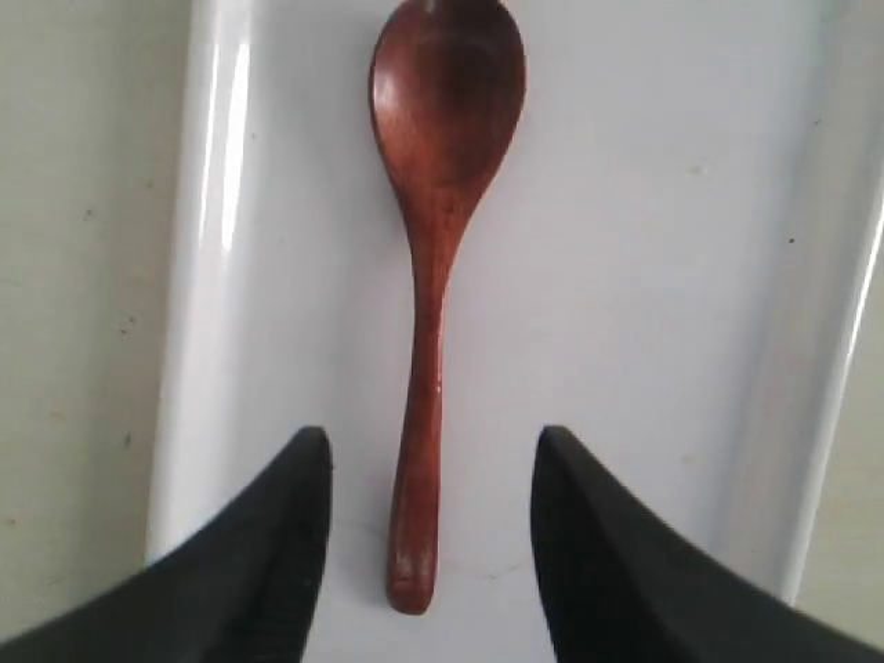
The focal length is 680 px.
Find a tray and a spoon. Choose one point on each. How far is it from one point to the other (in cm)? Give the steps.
Tray: at (670, 247), depth ≈ 20.4 cm
Spoon: at (446, 79), depth ≈ 17.5 cm
Offset in the image plane ≈ 7.9 cm
Depth offset = 20.4 − 17.5 = 2.9 cm
Distance = √(offset in the image plane² + depth offset²) = √(7.9² + 2.9²) = 8.4 cm
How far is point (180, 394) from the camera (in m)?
0.197
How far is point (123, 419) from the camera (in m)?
0.203
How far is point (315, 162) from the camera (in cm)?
19.3
